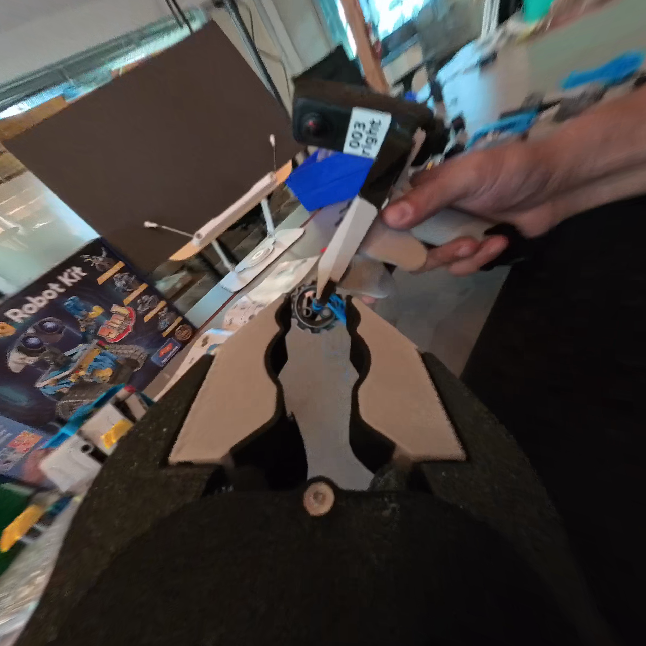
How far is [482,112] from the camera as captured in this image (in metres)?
0.576

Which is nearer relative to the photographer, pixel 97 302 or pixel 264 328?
pixel 264 328

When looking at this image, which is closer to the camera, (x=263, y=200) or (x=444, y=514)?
(x=444, y=514)

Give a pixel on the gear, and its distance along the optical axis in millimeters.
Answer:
[307,316], 191 millimeters

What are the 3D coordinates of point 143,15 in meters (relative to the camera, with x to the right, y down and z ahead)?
(-2.004, -3.436, 3.027)

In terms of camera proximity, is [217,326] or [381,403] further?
[217,326]

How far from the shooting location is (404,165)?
0.549ft

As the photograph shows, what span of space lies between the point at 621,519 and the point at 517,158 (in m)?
0.190

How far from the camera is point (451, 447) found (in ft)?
0.212

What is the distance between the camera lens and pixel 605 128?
16.3cm

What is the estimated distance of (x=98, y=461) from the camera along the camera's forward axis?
0.632 ft

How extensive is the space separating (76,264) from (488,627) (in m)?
0.552

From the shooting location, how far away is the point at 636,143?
16.2cm

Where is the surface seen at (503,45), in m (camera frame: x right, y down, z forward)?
(0.625, -0.958, 0.937)

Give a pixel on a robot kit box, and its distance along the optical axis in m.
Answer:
(80, 332), 0.414 m

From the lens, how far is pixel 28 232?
9.774 ft

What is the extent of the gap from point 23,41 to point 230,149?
3.922m

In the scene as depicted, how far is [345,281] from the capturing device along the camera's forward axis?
0.720 feet

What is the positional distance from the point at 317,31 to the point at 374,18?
90.9cm
